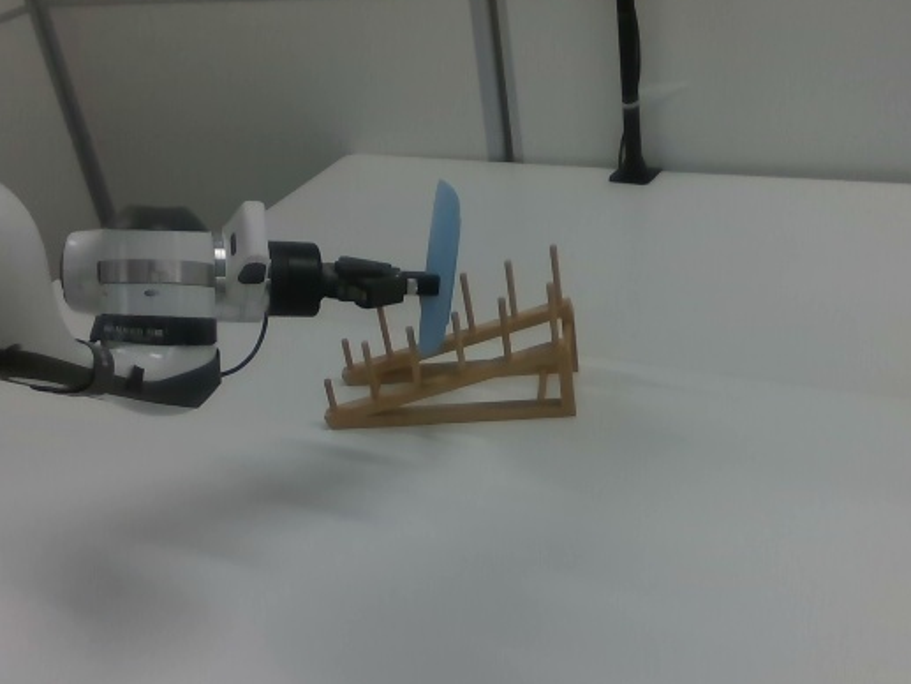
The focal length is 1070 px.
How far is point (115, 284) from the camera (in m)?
0.904
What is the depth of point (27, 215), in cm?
73.4
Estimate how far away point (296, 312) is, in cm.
106.0
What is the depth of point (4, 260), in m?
0.705
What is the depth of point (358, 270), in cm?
107.1
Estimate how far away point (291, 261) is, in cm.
103.8
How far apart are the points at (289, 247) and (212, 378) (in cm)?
17.2
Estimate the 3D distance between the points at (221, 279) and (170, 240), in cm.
10.7
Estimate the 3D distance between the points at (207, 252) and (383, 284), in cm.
18.5
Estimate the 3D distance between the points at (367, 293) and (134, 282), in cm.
22.8
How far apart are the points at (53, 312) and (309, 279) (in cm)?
31.1
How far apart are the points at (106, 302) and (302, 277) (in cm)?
19.6
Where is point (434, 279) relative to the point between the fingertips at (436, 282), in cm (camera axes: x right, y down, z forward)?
-0.1, -0.2, -1.5
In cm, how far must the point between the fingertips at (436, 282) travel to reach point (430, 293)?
1.5
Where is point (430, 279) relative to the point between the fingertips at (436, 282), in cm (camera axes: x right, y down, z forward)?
-0.5, -0.2, -1.6
